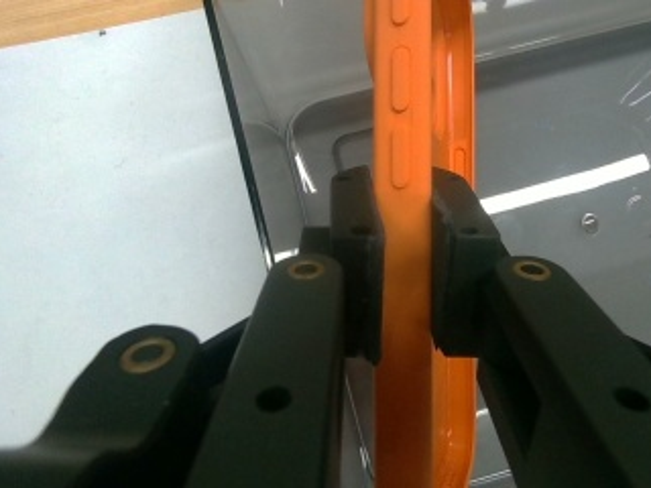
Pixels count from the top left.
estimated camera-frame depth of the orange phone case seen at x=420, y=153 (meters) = 0.094
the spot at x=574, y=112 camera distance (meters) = 0.180
